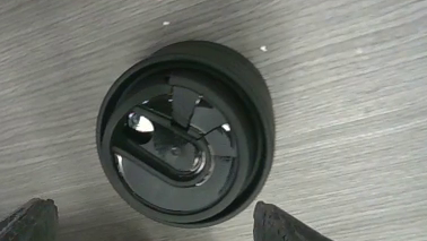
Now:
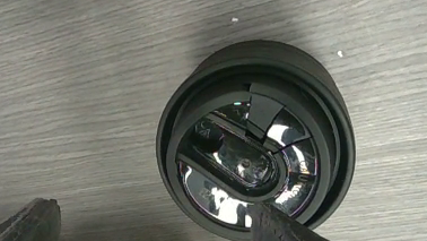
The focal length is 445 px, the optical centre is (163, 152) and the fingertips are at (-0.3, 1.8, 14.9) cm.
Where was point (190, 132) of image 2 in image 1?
[121, 126]
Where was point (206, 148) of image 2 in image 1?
[138, 140]
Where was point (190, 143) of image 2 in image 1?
[124, 136]
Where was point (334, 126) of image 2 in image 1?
[252, 112]
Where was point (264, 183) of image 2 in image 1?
[193, 168]
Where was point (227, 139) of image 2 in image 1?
[156, 130]
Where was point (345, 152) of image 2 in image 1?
[262, 135]
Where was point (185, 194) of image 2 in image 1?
[122, 183]
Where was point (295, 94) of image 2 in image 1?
[210, 84]
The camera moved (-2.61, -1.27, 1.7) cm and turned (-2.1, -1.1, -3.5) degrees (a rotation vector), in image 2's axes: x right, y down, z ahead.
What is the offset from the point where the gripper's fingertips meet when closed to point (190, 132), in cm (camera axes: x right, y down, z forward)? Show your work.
Same point in image 1: (121, 126)
Lens distortion: small
Without the rotation = (121, 126) rotated by (2.1, 1.1, 3.5) degrees = (132, 107)
Shift in x = 132 - 190 = -58 px
Pixels from centre = 132 - 163 = -31 px
Depth = (focal length * move right - pixels from centre * move ahead) / shift = (445 * (-2.61) - (-31) * 1.7) / (-58) = (-1161.45 - (-52.7)) / (-58) = -1108.75 / (-58) = 19.1 cm
Right of the camera = (x - centre x) * depth / focal length = (190 - 163) * 19.1 / 445 = 1.2 cm
Down from the camera = (y - centre y) * depth / focal length = (132 - 152) * 19.1 / 445 = -0.9 cm
Offset = (right, down, depth) - fingertips = (1.2, -0.9, 19.1) - (-0.3, 1.8, 14.9) = (1.5, -2.7, 4.2) cm
Between the fingers? no
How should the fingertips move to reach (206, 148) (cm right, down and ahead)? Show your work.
Same point in image 1: (138, 140)
Lens distortion: small
Without the rotation = (138, 140) rotated by (2.1, 1.1, 3.5) degrees = (148, 122)
Shift in x = 148 - 206 = -58 px
Pixels from centre = 148 - 163 = -15 px
Depth = (focal length * move right - pixels from centre * move ahead) / shift = (445 * (-2.61) - (-15) * 1.7) / (-58) = (-1161.45 - (-25.5)) / (-58) = -1135.95 / (-58) = 19.6 cm
Right of the camera = (x - centre x) * depth / focal length = (206 - 163) * 19.6 / 445 = 1.9 cm
Down from the camera = (y - centre y) * depth / focal length = (148 - 152) * 19.6 / 445 = -0.2 cm
Offset = (right, down, depth) - fingertips = (1.9, -0.2, 19.6) - (-0.3, 1.8, 14.9) = (2.2, -2.0, 4.7) cm
Between the fingers? no
